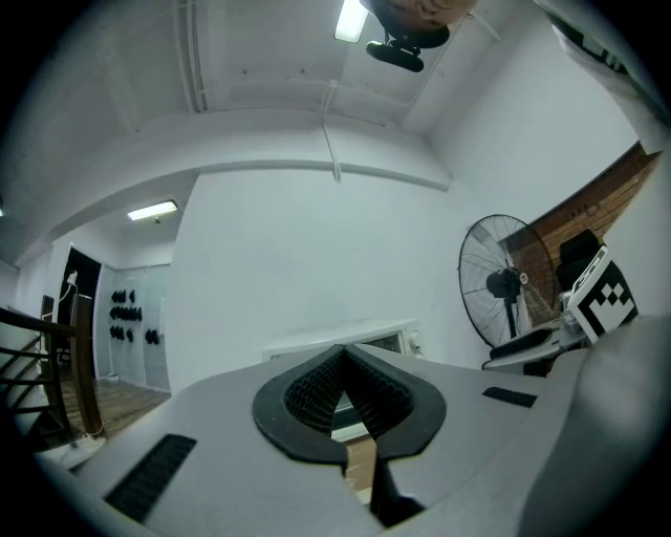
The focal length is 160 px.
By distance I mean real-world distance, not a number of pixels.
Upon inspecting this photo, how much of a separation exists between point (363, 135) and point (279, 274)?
1.55 m

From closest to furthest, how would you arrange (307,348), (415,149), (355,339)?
(307,348) → (355,339) → (415,149)

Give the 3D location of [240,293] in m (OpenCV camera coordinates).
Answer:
(-0.464, 0.120, 0.677)

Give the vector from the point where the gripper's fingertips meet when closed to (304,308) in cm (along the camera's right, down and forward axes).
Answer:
(-16.8, 14.1, 61.4)

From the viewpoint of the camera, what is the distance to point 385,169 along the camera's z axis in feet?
3.78

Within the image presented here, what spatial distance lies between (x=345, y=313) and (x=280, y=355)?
48.0cm

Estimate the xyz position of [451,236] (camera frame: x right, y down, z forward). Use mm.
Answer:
(939, -261, 1146)

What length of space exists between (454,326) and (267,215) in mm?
1360

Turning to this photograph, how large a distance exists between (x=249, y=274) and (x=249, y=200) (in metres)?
0.47

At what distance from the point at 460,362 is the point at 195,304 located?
1.58m

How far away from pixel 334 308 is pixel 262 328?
35.0 cm

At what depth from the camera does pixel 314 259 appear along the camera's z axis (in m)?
0.81

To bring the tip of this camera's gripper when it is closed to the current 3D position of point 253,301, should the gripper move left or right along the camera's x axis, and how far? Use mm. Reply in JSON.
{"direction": "left", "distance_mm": 406}

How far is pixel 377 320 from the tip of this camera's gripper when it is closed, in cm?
73.2

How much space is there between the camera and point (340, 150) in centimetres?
112.0

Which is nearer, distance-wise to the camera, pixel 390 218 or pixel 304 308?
pixel 304 308

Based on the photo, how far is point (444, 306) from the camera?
2.969 feet

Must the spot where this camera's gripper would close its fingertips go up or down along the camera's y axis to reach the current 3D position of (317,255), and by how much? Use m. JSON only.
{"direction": "up", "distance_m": 0.119}

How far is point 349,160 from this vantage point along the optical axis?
42.84 inches

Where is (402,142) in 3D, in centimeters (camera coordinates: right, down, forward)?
(71.5, -142.0, 143.9)

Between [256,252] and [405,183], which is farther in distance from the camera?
[405,183]

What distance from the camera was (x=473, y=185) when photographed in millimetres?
1232

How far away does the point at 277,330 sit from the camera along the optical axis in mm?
662

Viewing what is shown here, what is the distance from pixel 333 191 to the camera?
3.299 ft

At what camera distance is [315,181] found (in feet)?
3.29

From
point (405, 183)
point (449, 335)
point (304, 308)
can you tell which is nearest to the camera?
point (304, 308)
